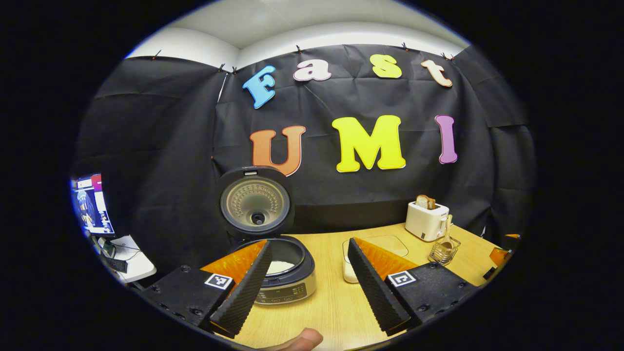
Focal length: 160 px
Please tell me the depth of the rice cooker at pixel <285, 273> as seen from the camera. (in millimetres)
253

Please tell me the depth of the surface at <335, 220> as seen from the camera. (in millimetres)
733

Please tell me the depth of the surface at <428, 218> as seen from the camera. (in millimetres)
454

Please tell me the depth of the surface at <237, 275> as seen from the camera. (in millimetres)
77

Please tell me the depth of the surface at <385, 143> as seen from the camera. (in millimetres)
633

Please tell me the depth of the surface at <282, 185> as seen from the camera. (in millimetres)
384

